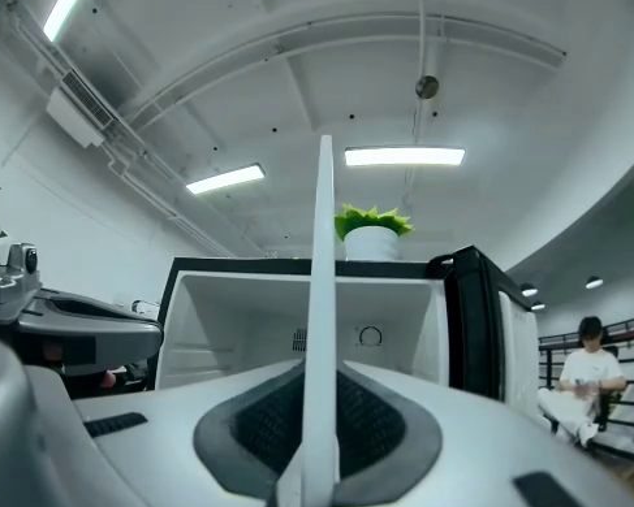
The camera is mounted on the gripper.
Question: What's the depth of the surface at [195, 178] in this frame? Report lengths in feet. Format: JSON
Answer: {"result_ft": 11.0}

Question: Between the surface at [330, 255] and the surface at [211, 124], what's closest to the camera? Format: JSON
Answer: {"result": "surface at [330, 255]"}

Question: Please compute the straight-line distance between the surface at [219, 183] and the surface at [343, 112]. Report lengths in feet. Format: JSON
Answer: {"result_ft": 5.9}

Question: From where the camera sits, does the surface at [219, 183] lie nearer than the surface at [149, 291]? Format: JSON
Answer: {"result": true}

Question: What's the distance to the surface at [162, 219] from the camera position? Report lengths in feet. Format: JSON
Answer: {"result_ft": 10.0}

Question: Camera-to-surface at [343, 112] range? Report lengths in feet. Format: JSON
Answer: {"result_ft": 7.1}

